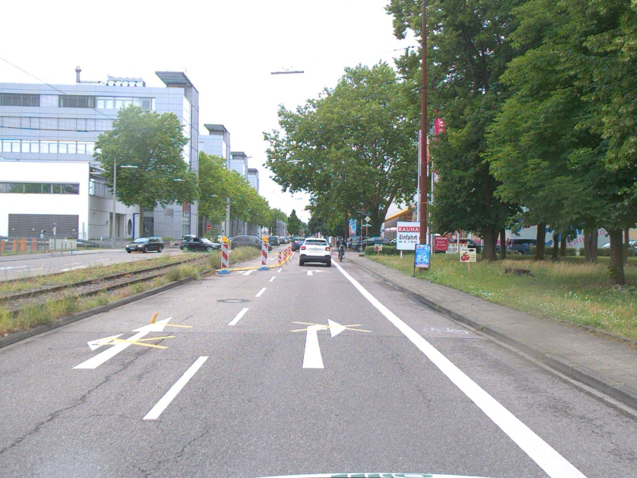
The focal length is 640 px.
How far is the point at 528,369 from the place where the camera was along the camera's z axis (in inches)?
319

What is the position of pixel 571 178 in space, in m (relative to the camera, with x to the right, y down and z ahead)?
(8.07, -1.84, 20.16)

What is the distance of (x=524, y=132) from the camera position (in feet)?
70.8

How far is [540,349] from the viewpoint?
899 centimetres

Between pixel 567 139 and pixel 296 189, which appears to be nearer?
pixel 567 139

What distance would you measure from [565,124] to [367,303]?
9743 millimetres

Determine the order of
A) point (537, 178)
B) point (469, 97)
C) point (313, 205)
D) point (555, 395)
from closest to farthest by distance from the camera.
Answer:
point (555, 395) < point (537, 178) < point (469, 97) < point (313, 205)

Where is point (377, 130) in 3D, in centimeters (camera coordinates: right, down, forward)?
(620, -1086, 6729)

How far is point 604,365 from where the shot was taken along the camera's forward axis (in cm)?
782

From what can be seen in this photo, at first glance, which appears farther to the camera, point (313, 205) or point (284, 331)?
point (313, 205)

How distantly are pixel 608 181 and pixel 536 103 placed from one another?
5.11 m

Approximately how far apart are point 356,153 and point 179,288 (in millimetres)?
57813

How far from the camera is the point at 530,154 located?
20.4m

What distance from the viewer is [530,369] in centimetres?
802

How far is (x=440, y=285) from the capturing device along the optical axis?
2157 centimetres

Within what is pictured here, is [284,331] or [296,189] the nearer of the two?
[284,331]

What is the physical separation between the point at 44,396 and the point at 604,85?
55.1 feet

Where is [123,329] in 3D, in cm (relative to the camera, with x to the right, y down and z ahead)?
(-339, 149, 1133)

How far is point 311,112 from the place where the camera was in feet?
261

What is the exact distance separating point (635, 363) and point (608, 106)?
10.1 meters

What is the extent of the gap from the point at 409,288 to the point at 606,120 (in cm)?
844

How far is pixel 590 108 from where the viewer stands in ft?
65.9

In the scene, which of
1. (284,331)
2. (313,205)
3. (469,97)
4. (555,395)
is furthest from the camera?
(313,205)
